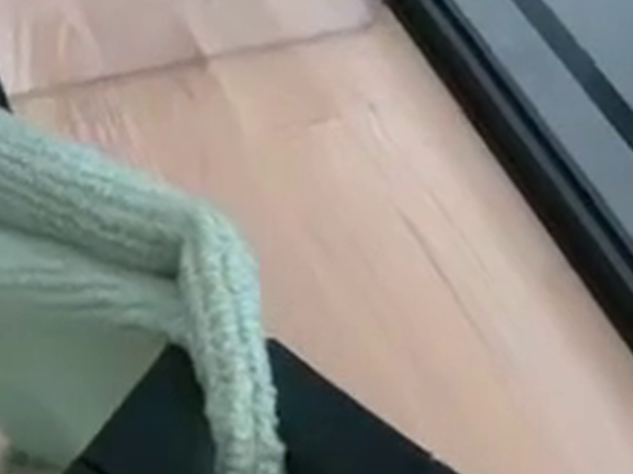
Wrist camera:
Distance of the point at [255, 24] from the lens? around 46.3 cm
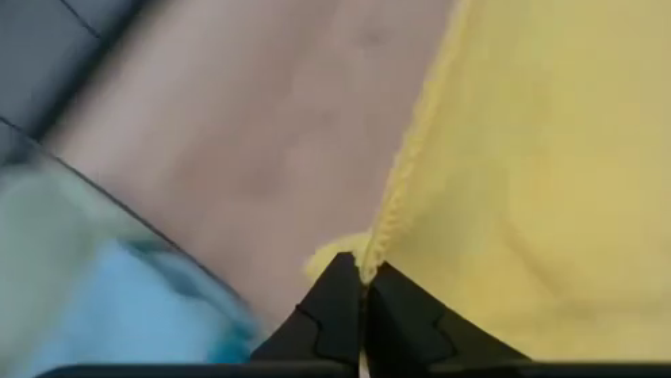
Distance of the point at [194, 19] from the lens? around 37.0 cm
